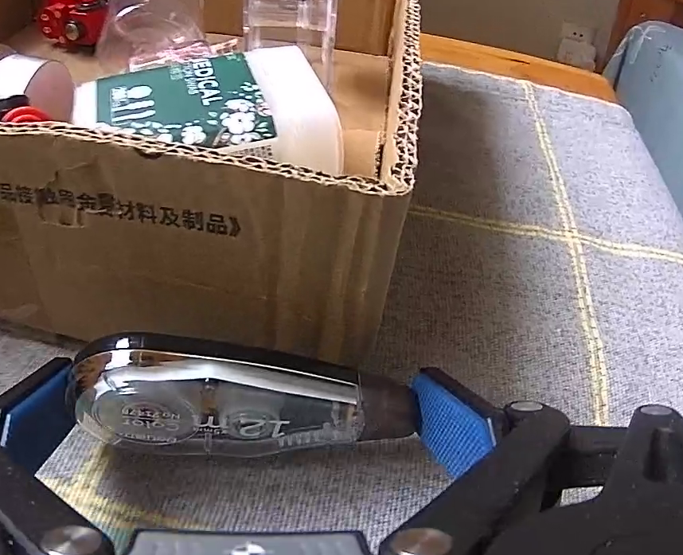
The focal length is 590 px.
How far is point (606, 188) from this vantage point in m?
0.283

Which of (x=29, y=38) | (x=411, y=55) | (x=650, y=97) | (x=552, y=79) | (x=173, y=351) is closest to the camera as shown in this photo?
(x=173, y=351)

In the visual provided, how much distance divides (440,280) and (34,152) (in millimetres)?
147

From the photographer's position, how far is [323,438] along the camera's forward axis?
12.7 centimetres

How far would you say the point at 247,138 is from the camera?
16.9cm

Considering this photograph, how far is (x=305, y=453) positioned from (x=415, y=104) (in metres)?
0.100

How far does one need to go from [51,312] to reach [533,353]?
0.513ft

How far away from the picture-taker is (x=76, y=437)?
0.151 meters

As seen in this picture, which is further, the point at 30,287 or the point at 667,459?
the point at 30,287

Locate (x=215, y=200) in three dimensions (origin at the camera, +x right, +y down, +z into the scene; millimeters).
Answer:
(-27, -17, 126)

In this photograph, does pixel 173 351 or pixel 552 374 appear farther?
pixel 552 374

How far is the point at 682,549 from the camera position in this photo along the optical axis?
55 mm

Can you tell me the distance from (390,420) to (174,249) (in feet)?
0.209

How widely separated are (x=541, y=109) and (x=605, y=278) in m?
0.147

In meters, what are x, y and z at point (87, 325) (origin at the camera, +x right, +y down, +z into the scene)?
(-0.073, 0.015, 0.161)

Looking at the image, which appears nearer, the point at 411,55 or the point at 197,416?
the point at 197,416

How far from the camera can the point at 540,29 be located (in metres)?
1.212

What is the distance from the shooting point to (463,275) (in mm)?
222

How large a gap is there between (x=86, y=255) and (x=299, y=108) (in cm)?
7.8

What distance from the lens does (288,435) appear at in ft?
0.407

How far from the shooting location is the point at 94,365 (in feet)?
0.380

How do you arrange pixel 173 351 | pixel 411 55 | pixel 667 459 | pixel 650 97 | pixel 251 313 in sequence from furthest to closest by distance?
pixel 650 97, pixel 411 55, pixel 251 313, pixel 173 351, pixel 667 459

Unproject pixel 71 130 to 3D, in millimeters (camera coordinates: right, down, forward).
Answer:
(-59, -32, 119)
